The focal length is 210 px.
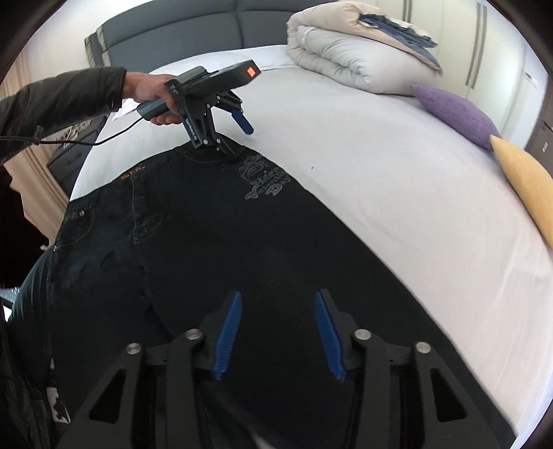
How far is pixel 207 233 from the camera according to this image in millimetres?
227

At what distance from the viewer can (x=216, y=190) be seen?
265mm

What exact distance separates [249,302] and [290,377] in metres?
0.08

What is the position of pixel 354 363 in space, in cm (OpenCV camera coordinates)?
(2.9, 4.6, 6.5)

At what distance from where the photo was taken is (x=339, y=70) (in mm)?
578

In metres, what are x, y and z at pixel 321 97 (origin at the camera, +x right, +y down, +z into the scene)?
(0.124, -0.395, 0.484)

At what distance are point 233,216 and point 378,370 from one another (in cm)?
21.5

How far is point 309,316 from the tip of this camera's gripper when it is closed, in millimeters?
62

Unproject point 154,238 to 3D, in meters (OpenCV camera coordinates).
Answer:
(-0.146, -0.001, 0.225)

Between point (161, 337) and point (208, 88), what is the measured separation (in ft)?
0.99

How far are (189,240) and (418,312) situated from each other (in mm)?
251

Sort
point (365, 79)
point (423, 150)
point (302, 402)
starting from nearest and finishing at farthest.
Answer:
point (302, 402) < point (423, 150) < point (365, 79)

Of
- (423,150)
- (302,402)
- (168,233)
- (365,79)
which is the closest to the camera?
(302,402)

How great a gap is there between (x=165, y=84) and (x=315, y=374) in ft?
1.29

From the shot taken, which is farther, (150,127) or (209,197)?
(150,127)

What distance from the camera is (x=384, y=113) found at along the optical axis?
430 mm

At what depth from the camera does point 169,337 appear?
0.546 ft

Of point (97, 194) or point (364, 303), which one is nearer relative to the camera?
point (364, 303)

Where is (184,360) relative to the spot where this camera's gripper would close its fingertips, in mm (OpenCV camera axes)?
(-33, 6, -68)

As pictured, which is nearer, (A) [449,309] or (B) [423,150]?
(A) [449,309]

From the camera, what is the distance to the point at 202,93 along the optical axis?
229 mm

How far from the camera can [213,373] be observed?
2.44 inches

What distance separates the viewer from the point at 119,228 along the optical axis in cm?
23.8

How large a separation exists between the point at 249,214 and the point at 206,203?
0.06 meters

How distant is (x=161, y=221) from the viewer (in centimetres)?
23.9

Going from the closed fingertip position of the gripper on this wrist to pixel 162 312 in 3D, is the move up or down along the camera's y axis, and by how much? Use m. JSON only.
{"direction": "down", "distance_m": 0.035}

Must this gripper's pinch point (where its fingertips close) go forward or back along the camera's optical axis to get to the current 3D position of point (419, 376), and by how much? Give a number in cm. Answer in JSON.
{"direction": "back", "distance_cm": 8.0}
